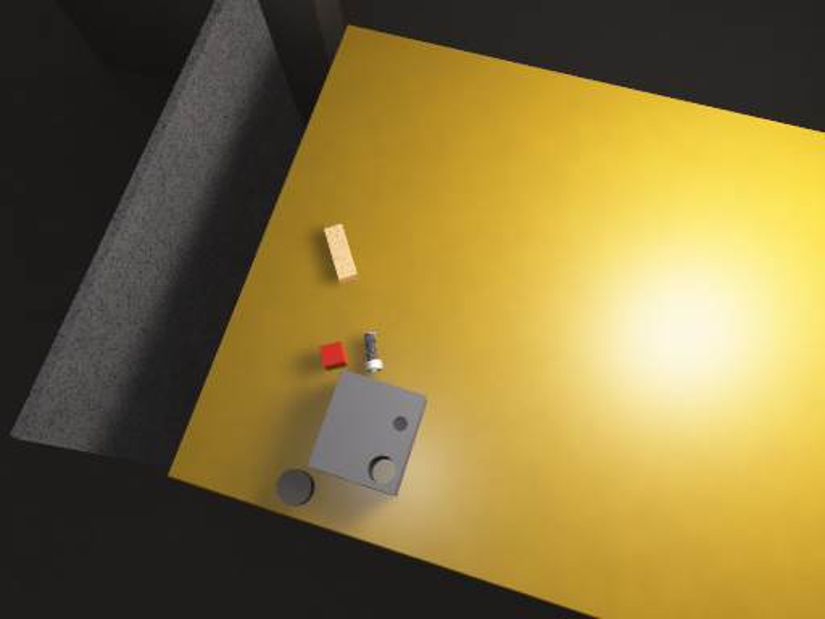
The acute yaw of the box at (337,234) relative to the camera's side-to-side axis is 73 degrees.
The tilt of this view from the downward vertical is 17 degrees.
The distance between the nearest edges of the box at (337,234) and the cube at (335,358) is 5in.
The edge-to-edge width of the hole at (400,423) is 1in.
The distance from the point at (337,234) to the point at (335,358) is 9in.
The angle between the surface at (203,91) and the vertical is 0 degrees.
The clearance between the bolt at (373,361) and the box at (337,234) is 4in.
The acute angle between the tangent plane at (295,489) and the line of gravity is 90 degrees.
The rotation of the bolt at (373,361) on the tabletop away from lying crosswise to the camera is 82 degrees.
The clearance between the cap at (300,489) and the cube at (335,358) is 7in.
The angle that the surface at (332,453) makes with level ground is 0 degrees.
